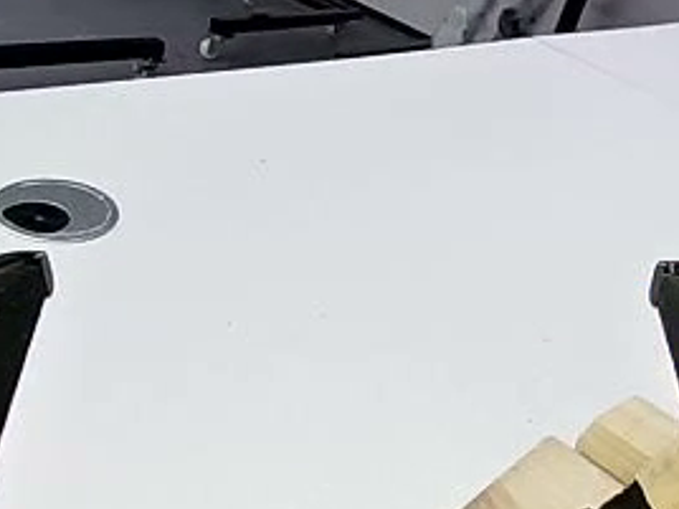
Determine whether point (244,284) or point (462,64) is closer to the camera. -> Point (244,284)
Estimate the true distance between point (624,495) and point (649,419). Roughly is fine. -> 8 centimeters
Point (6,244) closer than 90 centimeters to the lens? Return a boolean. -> True
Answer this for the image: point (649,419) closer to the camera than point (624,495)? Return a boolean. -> False
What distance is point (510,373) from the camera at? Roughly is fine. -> 36 centimeters
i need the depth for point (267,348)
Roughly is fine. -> 34 centimeters
